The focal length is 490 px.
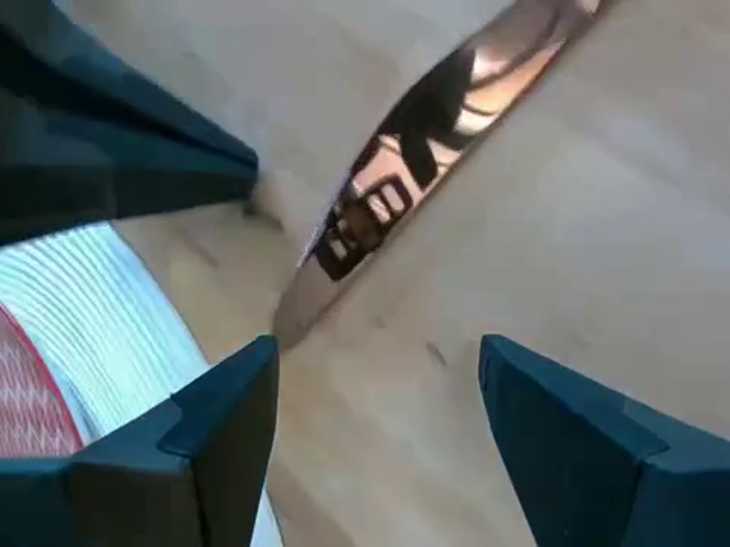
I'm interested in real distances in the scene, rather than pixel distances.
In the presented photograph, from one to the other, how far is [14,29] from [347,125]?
78mm

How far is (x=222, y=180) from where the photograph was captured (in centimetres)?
13.4

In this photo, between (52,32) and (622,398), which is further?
(52,32)

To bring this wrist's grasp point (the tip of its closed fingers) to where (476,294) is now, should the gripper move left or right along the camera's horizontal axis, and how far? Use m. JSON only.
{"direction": "right", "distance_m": 0.021}

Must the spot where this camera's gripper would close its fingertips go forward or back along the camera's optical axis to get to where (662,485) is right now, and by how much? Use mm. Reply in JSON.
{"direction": "back", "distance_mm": 52}

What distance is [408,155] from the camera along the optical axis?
118 mm

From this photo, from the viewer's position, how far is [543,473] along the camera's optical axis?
0.082 m

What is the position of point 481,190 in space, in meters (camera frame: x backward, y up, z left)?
(-0.112, 0.018, -0.026)

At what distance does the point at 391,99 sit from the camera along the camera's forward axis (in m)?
0.117

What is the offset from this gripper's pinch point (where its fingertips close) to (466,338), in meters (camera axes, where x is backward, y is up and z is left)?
(-0.012, 0.003, -0.019)

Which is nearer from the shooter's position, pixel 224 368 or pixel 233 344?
pixel 224 368

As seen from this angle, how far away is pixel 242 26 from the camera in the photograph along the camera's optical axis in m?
0.134

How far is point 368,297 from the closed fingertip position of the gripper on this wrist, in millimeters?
27

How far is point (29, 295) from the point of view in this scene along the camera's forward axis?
217mm

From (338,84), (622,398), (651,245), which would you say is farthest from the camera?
(338,84)

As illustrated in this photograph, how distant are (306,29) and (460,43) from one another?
4.1 centimetres

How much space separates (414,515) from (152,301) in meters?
0.115

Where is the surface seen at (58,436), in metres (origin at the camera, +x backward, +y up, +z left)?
(-0.224, -0.077, 0.144)

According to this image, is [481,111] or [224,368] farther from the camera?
[481,111]

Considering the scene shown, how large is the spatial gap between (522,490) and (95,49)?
138 mm

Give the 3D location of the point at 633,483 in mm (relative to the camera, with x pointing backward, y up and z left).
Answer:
(-62, -26, -33)

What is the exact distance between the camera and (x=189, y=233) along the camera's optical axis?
164mm

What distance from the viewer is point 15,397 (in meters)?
0.237

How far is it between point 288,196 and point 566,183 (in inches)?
2.86

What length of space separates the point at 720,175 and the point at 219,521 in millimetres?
100

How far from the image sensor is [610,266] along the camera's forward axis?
4.01 inches

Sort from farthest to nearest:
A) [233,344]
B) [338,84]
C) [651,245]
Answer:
[233,344] > [338,84] > [651,245]
